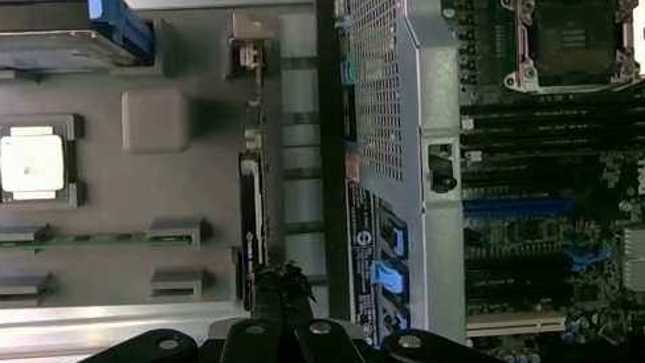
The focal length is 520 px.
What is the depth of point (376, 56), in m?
0.273
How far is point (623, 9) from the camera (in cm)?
35.9
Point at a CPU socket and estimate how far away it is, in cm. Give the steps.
Location: (572, 31)
Opposite edges: (517, 40), (633, 36)
Size in pixels = sqrt((633 - 517)^2 + (40 - 36)^2) = 116 px
Actual size ≈ 8.1 cm
Depth = focal length * actual size / size in pixels = 520 * 8.1 / 116 = 36.3 cm
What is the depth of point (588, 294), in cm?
37.0
